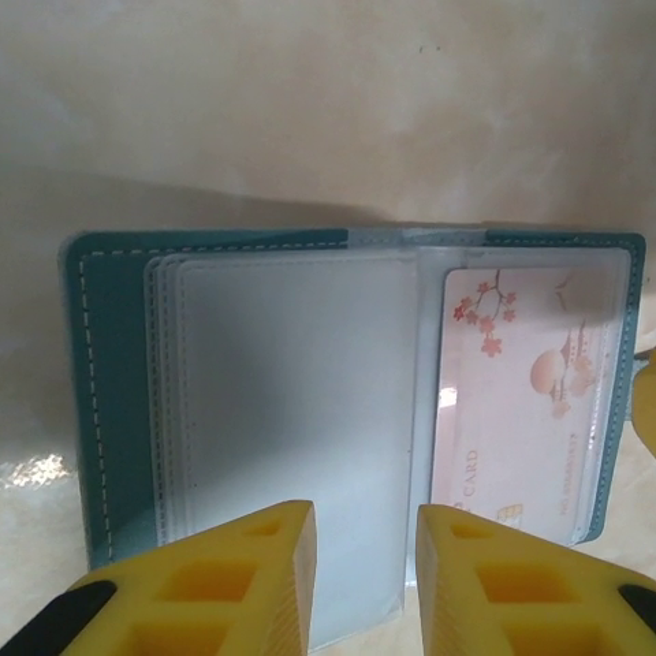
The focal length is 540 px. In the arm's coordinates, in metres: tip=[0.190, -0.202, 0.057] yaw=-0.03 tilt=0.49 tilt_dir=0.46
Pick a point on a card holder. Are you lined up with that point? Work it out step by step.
Card holder: at (105, 410)
Where the gripper would land: (309, 457)
Gap right in the image: about -0.039 m
Gap up in the image: about 0.016 m
Image right, in the arm's axes = (cos(yaw), sin(yaw)) = (cos(-0.03), sin(-0.03)) = (1.000, -0.030)
Image up, in the arm's axes = (-sin(yaw), cos(yaw)) = (0.030, 1.000)
Move = gap right * image right + gap up * image up = -0.039 * (1.000, -0.030) + 0.016 * (0.030, 1.000) = (-0.039, 0.017) m
New position = tip + move = (0.190, -0.202) + (-0.039, 0.017) = (0.151, -0.185) m
Distance to move = sqrt((-0.039)^2 + 0.017^2) = 0.043 m
Lined up (within 0.02 m)? 0.043 >= 0.02, so no
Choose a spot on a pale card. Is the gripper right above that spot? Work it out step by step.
Pale card: at (537, 397)
Where the gripper would land: (309, 457)
Gap right in the image: about 0.070 m
Gap up in the image: about 0.003 m
Image right, in the arm's axes = (cos(yaw), sin(yaw)) = (cos(-0.03), sin(-0.03)) = (1.000, -0.030)
Image up, in the arm's axes = (-sin(yaw), cos(yaw)) = (0.030, 1.000)
Move = gap right * image right + gap up * image up = 0.070 * (1.000, -0.030) + 0.003 * (0.030, 1.000) = (0.070, 0.001) m
New position = tip + move = (0.190, -0.202) + (0.070, 0.001) = (0.260, -0.201) m
Distance to move = sqrt(0.070^2 + 0.001^2) = 0.070 m
Lined up (within 0.02 m)? 0.070 >= 0.02, so no
